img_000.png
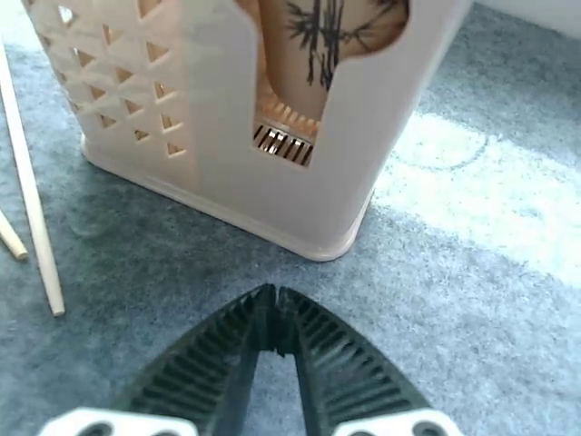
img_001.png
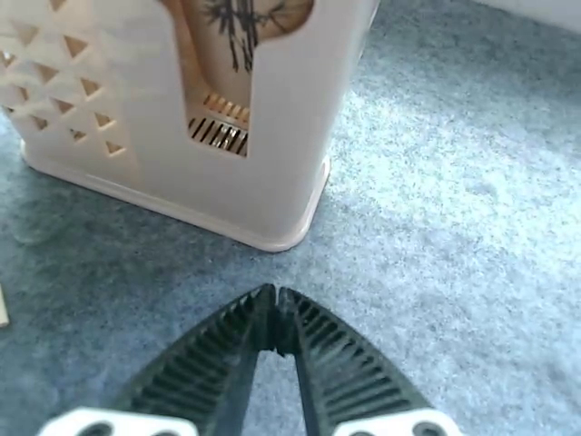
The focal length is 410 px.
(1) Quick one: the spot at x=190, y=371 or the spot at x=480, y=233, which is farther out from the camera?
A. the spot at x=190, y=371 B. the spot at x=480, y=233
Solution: B.
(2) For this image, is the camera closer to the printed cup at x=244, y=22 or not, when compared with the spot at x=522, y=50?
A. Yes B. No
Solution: A.
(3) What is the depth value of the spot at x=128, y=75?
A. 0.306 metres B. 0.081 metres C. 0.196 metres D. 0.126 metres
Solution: D.
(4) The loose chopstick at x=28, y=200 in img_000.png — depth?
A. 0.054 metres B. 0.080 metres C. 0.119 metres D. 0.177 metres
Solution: D.
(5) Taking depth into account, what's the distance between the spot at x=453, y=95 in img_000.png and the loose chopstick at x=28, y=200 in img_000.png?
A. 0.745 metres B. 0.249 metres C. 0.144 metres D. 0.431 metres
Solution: B.
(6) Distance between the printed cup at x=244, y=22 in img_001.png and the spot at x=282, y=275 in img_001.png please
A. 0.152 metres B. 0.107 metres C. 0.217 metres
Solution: B.
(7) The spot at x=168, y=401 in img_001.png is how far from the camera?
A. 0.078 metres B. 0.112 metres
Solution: A.
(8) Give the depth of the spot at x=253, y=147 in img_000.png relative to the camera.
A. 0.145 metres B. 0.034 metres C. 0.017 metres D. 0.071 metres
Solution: A.
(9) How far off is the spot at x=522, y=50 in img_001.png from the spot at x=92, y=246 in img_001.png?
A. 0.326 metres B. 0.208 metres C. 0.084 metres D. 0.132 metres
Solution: A.
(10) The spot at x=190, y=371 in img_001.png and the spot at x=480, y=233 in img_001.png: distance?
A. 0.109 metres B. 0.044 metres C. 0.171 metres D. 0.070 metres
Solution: C.
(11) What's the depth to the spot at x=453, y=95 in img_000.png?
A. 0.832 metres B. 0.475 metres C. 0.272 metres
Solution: C.
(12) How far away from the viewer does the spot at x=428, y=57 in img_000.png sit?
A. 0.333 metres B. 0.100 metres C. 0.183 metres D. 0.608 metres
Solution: B.
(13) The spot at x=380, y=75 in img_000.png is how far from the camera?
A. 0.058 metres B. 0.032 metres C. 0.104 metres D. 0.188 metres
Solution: C.
